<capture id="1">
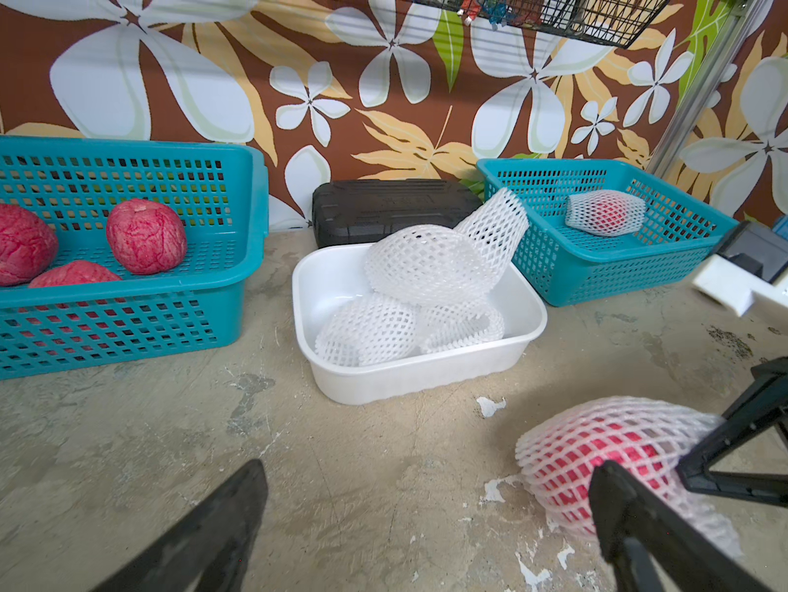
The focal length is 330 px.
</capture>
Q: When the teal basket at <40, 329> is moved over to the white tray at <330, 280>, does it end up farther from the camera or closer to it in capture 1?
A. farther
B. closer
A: A.
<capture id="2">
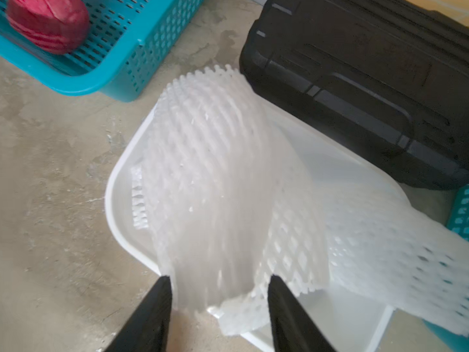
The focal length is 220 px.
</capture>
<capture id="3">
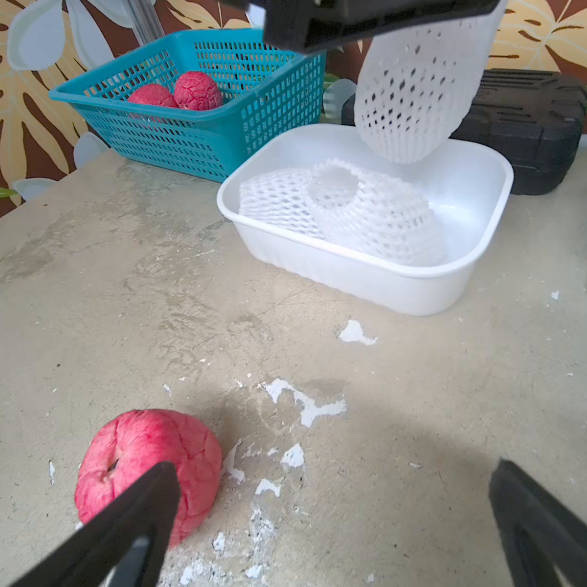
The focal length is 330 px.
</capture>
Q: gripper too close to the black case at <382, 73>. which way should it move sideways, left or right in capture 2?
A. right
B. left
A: B.
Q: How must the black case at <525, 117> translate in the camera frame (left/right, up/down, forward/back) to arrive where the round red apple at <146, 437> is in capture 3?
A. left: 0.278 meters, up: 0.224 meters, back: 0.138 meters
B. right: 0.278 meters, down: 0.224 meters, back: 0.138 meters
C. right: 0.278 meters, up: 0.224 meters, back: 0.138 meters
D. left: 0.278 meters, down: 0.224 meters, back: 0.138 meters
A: D.
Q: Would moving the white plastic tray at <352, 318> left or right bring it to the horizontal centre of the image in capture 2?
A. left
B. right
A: A.
